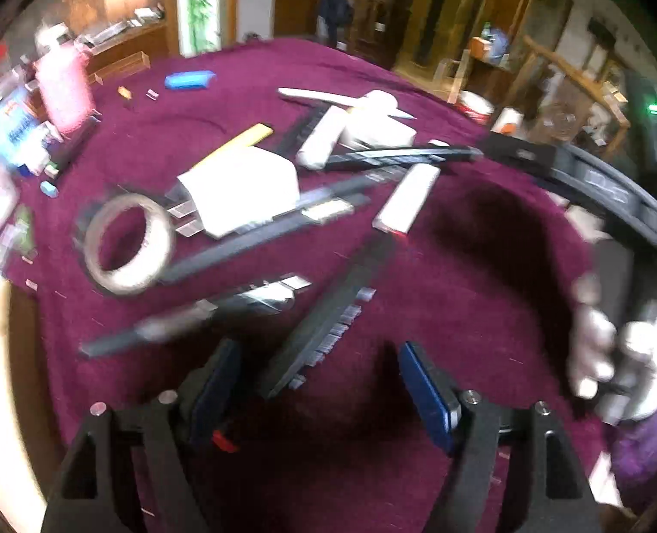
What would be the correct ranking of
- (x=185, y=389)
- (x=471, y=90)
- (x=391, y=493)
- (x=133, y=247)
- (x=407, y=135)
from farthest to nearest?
(x=471, y=90)
(x=407, y=135)
(x=133, y=247)
(x=391, y=493)
(x=185, y=389)

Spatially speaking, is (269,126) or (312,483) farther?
(269,126)

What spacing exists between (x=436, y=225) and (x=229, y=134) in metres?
0.203

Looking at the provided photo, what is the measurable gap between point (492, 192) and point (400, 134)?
4.52 inches

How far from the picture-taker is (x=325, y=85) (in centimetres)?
31.0

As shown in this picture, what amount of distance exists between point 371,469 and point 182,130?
0.321m

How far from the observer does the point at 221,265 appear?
0.147 meters

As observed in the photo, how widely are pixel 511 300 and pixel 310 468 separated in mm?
175

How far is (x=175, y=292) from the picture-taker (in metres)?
0.134

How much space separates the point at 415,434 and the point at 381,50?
10.301ft

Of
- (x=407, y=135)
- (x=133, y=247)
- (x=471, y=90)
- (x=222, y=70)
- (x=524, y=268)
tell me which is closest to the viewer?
(x=133, y=247)

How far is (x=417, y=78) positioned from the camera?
5.244 ft

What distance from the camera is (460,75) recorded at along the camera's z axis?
146.9 cm

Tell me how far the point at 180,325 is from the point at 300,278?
0.072 m

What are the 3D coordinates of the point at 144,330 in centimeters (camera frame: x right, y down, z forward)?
(-9.7, 3.4, 11.3)

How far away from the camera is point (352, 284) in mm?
141

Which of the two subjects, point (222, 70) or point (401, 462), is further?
point (222, 70)

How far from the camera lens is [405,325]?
0.472ft

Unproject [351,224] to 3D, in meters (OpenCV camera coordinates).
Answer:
(0.015, -0.028, 0.177)

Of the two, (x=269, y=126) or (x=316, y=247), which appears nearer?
(x=316, y=247)

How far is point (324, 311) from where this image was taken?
0.131 metres

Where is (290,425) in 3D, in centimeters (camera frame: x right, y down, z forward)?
(-1.8, 7.6, 10.9)

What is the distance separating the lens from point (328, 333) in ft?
0.422
